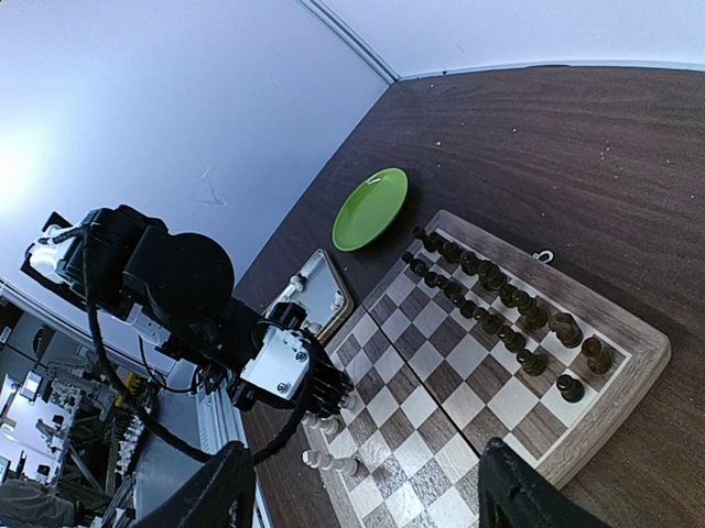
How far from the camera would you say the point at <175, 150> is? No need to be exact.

756 millimeters

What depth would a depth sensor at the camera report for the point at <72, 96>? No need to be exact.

609 millimeters

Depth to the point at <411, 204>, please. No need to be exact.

514 millimeters

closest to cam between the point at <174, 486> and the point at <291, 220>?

The point at <174, 486>

